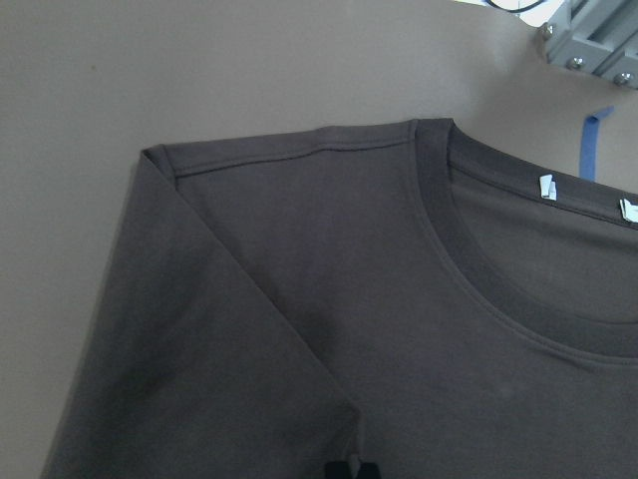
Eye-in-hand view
| the spot at x=494, y=151 camera depth | 26cm. |
| farthest of the spot at x=570, y=228 and the spot at x=277, y=280 | The spot at x=570, y=228. |
| the spot at x=72, y=190 camera depth | 22cm. |
| real distance the spot at x=201, y=452 to the spot at x=494, y=151 | 22cm. |
| the spot at x=169, y=269 depth (from camera) | 21cm. |
| line length the spot at x=169, y=269 to the spot at x=72, y=190 | 6cm. |
| the spot at x=201, y=452 depth estimate | 19cm. |
| the spot at x=7, y=162 z distance from camera | 22cm. |
